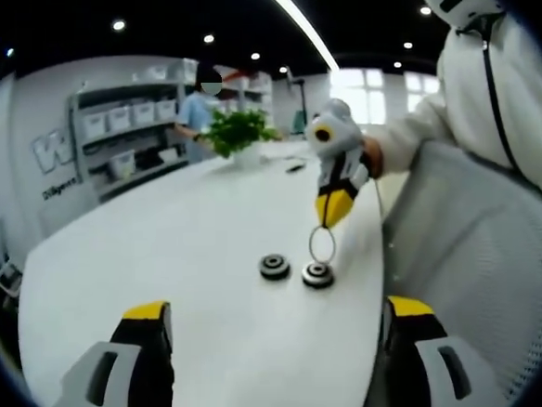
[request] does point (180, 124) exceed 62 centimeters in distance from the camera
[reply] yes
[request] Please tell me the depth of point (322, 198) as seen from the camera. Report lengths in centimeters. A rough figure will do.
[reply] 26 centimeters
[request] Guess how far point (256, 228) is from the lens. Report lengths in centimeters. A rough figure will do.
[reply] 40 centimeters
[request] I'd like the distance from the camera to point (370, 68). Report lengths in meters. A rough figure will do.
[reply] 3.61 meters
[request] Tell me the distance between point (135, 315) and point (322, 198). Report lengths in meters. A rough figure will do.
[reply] 0.24 meters
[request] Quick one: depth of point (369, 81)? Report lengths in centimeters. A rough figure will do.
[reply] 378 centimeters
